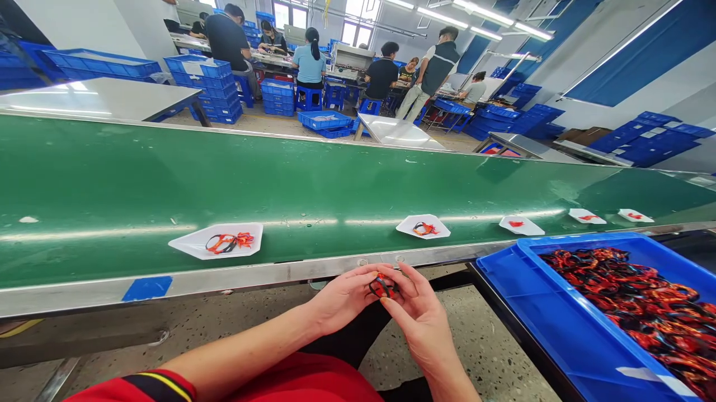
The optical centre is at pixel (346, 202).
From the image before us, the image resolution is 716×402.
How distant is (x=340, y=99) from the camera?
326.4 centimetres

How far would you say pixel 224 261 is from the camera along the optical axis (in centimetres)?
30.6

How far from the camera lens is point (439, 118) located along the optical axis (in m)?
3.69

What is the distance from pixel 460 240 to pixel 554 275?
6.94 inches

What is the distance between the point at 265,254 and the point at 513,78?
7418 mm

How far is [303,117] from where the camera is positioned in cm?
219.2

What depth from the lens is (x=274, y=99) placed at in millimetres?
2317

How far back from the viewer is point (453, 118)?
3.74 meters

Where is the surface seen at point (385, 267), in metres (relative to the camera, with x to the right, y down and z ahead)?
(0.059, 0.132, 0.267)

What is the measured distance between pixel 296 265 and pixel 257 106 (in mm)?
3312

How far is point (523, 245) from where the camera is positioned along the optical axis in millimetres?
312

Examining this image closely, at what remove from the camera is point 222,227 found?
1.061 ft

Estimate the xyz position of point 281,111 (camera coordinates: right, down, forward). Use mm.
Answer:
(-899, -1664, 2420)

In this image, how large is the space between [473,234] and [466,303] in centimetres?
94.6

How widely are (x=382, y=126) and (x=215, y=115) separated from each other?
2.48 metres

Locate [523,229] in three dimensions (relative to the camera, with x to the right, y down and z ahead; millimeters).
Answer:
(509, 103, 502)

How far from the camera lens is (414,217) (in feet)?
1.41

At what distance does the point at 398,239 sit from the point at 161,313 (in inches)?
47.99
